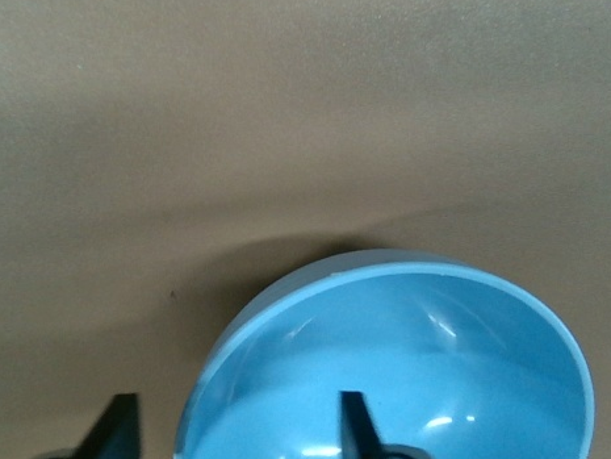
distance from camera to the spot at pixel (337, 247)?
19.5cm
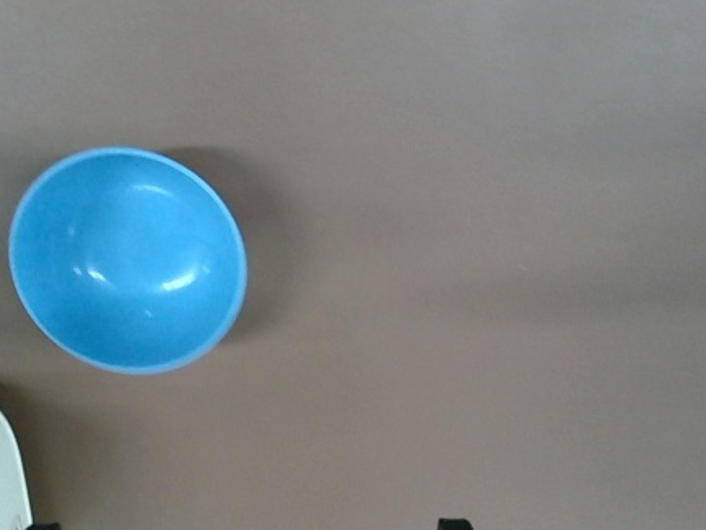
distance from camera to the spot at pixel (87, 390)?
42.9cm
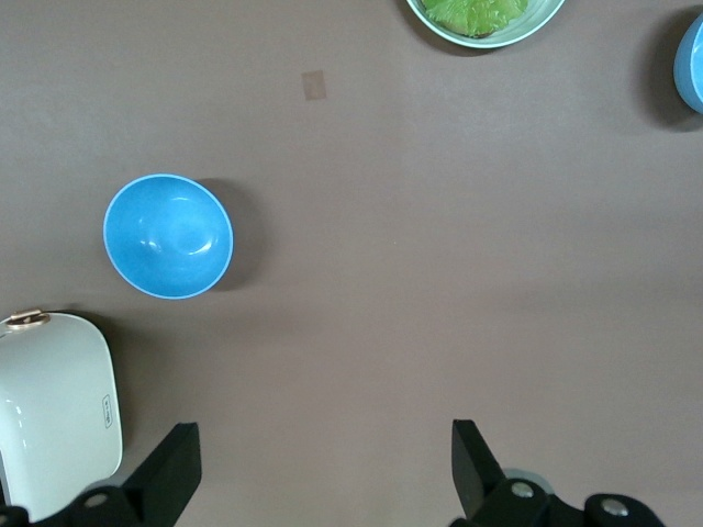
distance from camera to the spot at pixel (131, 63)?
45.6cm
